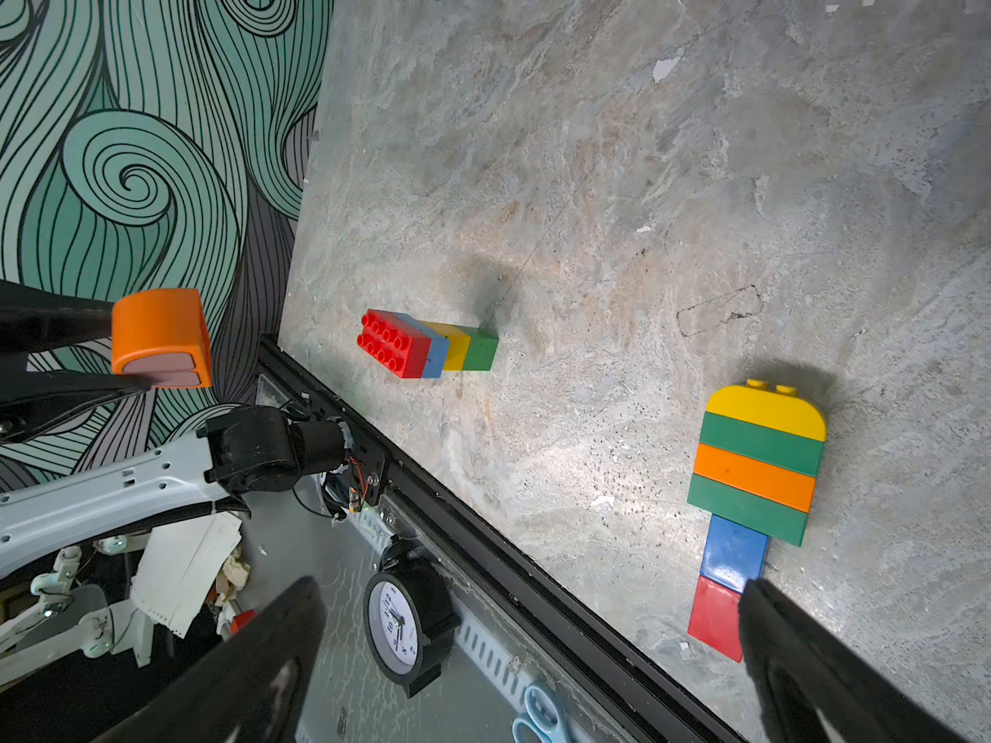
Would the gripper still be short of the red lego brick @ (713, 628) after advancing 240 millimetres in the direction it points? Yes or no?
no

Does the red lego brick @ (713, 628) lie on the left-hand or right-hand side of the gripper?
right

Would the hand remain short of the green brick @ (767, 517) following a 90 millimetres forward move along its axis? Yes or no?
yes

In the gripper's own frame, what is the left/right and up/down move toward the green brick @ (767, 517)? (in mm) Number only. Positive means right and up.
[140, -94]

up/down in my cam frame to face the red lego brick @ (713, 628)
down

